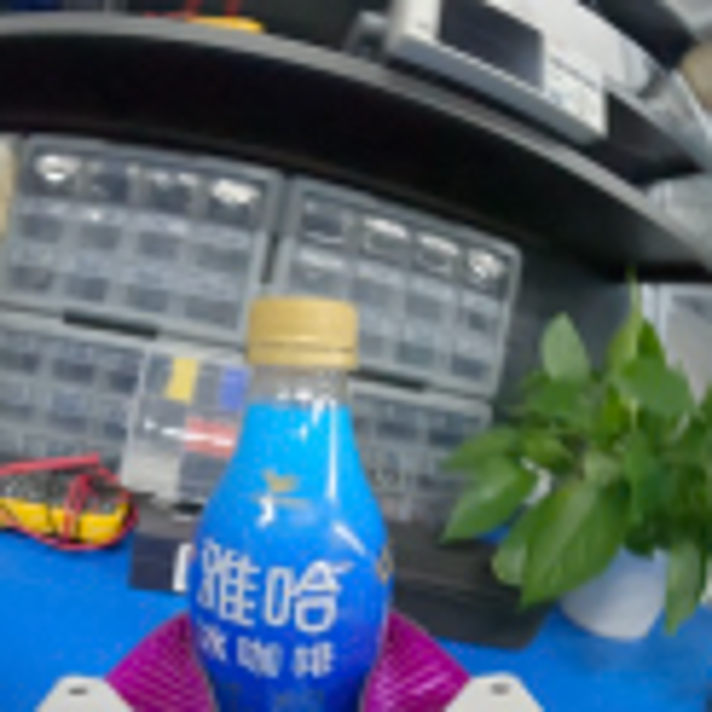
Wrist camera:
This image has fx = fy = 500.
- the point at (217, 257) rearward offset from the upright capped blue bottle at (292, 599): 0.387 metres
- the point at (616, 356) distance from viewpoint: 0.437 metres
- the point at (402, 419) rearward offset from the point at (217, 164): 0.083 metres
- lens-to-point at (454, 628) distance: 0.373 metres
